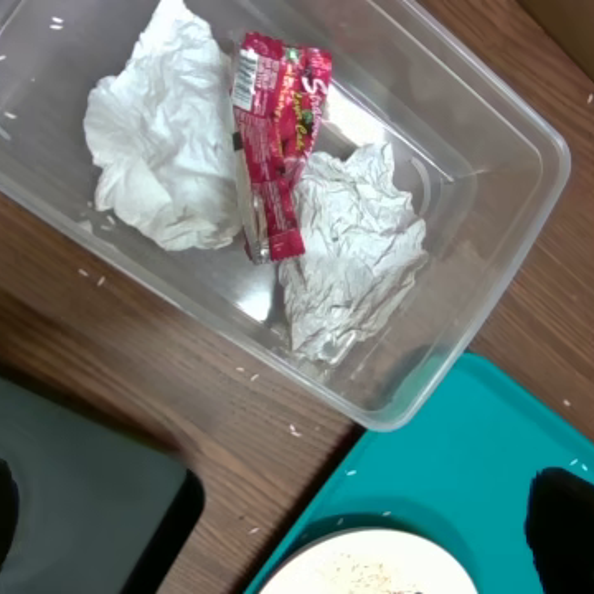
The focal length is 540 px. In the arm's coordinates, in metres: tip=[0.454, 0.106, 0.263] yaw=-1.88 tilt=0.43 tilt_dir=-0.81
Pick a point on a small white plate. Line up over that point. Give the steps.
Small white plate: pixel (365, 561)
Spot straight below the gripper: (185, 318)
Offset right in the picture ~ 0.129 m
Offset up in the picture ~ -0.180 m
Picture right, in the arm's axes = (cos(yaw), sin(yaw)) = (cos(-1.88), sin(-1.88)) = (-0.304, -0.953)
Picture up, in the arm's axes = (-sin(yaw), cos(yaw)) = (0.953, -0.304)
Move = offset right * picture right + offset up * picture up = 0.129 * (-0.304, -0.953) + (-0.180) * (0.953, -0.304) = (-0.211, -0.068) m
Goal = tip + move = (0.454, 0.106) + (-0.211, -0.068) = (0.243, 0.038) m
Length of the move = sqrt((-0.211)**2 + (-0.068)**2) = 0.222 m
Lined up before moving (within 0.02 m)? 0.222 >= 0.02, so no
